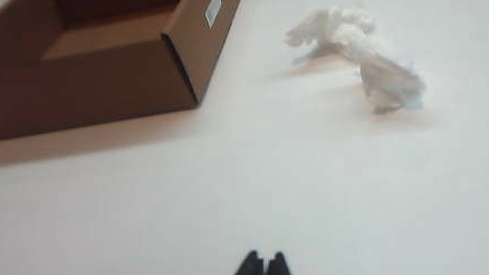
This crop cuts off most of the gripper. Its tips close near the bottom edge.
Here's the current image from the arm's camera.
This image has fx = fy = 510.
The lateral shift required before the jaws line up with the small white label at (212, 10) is 82 mm left.
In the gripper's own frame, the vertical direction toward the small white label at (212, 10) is down.
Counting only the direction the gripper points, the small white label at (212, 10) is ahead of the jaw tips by 322 mm.
